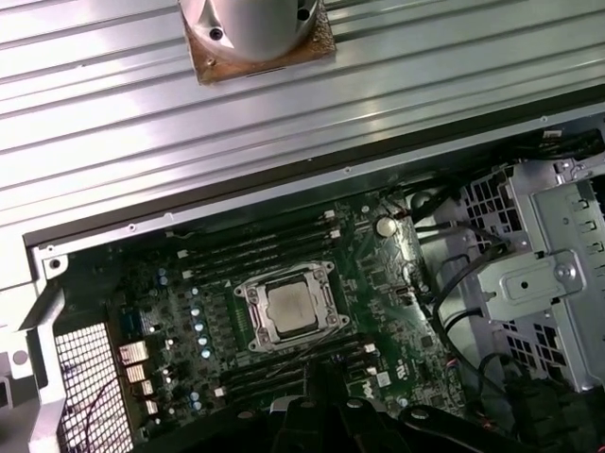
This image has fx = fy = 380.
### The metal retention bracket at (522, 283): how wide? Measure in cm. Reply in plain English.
Around 5.0 cm across.

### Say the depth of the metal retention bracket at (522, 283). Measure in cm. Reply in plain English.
30.6 cm or so.

